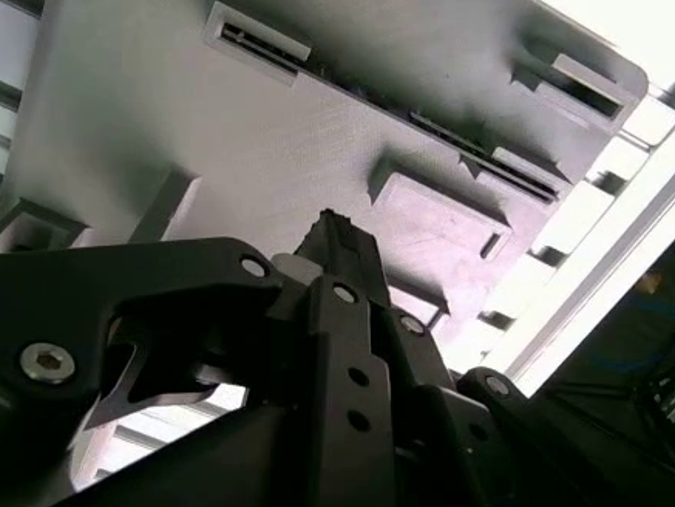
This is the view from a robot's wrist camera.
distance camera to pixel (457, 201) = 9.8 in.
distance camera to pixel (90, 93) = 9.3 in.
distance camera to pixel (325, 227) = 6.2 in.
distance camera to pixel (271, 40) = 8.1 in.
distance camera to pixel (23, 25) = 9.1 in.
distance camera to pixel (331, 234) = 6.1 in.
